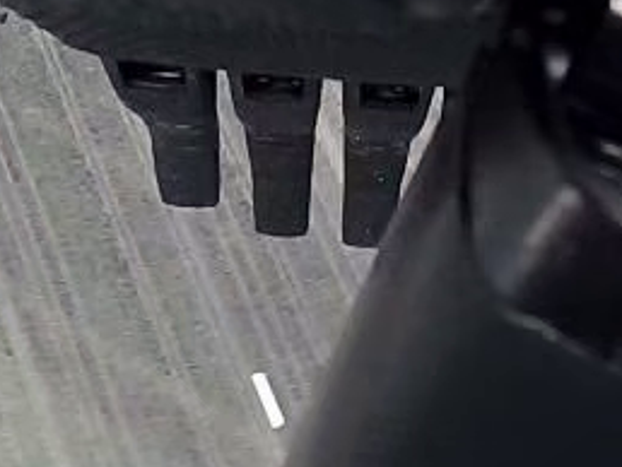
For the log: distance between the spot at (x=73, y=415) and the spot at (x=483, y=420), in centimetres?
~66.7 centimetres
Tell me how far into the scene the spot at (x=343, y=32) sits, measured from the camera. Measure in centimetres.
~6.6 centimetres
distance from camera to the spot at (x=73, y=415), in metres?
~0.672 metres
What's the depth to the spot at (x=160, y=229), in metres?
~0.712 metres
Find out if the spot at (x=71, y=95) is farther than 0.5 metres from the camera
yes
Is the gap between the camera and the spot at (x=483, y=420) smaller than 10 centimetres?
yes
